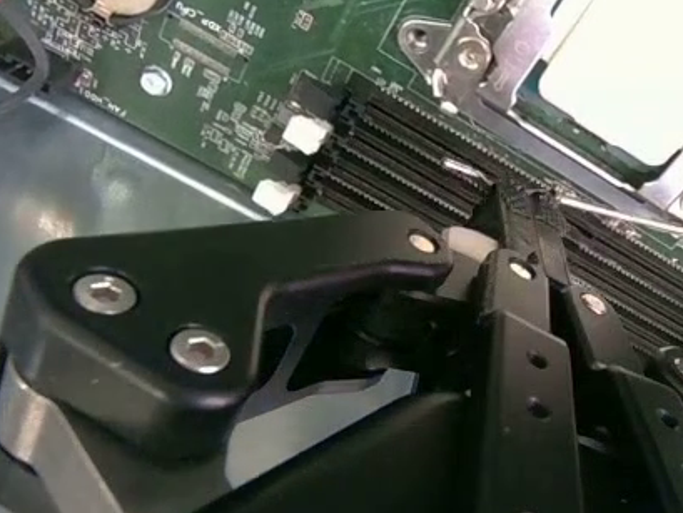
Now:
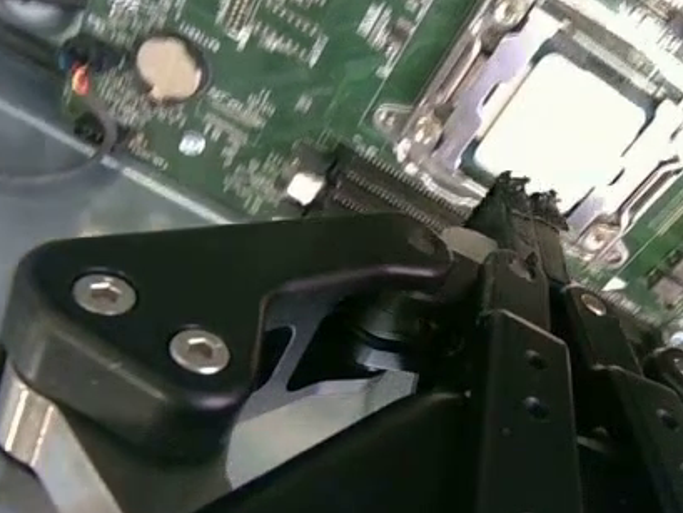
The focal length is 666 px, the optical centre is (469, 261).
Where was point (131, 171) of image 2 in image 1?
[78, 119]
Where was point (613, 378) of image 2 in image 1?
on the gripper
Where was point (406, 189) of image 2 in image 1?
[444, 136]
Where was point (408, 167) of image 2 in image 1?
[445, 107]
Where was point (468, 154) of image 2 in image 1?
[529, 85]
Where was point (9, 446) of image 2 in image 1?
on the gripper
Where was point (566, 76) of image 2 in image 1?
out of view
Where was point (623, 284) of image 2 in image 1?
out of view
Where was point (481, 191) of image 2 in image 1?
[544, 138]
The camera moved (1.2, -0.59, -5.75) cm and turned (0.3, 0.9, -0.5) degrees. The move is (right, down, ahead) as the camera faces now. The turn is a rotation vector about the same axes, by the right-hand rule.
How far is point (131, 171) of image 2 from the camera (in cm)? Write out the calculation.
In image 1: (78, 119)
Lens distortion: small
Corrected for the turn = (78, 119) rotated by (-0.3, -0.9, 0.5) degrees = (66, 118)
Disparity in x = 66 - 131 = -65 px
Pixels from centre = 66 - 469 = -403 px
Depth = (focal length * move right - pixels from centre * move ahead) / disparity = (666 * 1.2 - (-403) * (-5.75)) / (-65) = (799.2 - 2317.25) / (-65) = -1518.05 / (-65) = 23.4 cm
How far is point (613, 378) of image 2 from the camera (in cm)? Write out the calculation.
In image 1: it moves with the camera, so can't triangulate
Depth by eye: about 9.9 cm
